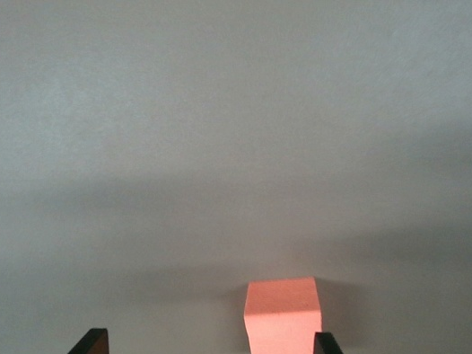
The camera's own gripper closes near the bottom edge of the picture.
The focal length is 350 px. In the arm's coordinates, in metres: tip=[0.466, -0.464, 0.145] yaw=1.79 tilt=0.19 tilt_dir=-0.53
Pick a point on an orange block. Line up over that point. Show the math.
Orange block: pixel (283, 319)
Where the gripper would land: (243, 250)
Gap right in the picture ≈ 0.035 m
Gap up in the picture ≈ -0.033 m
Picture right, in the arm's axes = (cos(yaw), sin(yaw)) = (cos(1.79), sin(1.79)) = (-0.217, 0.976)
Picture up, in the arm's axes = (-sin(yaw), cos(yaw)) = (-0.976, -0.217)
Move = gap right * picture right + gap up * picture up = 0.035 * (-0.217, 0.976) + (-0.033) * (-0.976, -0.217) = (0.025, 0.041) m
Goal = tip + move = (0.466, -0.464) + (0.025, 0.041) = (0.491, -0.423) m
Distance to move = sqrt(0.025^2 + 0.041^2) = 0.048 m
Lined up before the move (within 0.02 m)? 0.048 >= 0.02, so no
